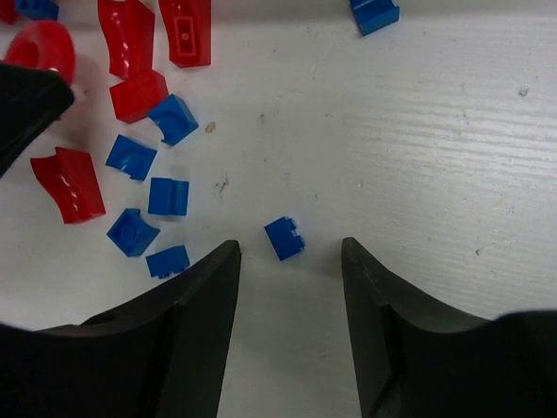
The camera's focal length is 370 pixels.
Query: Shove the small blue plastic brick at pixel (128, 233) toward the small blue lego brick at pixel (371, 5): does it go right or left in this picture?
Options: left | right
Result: right
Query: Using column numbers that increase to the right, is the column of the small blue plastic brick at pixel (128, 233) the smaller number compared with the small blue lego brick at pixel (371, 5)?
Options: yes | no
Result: yes
